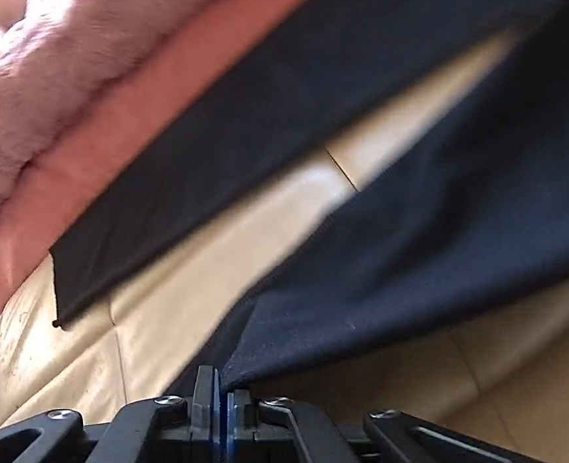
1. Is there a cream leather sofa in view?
yes
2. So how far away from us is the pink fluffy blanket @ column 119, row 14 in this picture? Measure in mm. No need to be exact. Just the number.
394
